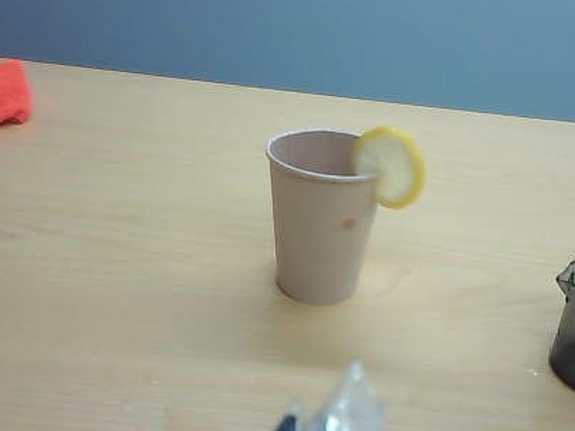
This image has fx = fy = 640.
breadth of the paper cup ... 0.06 meters.
longest extent of the paper cup ... 0.11 meters.
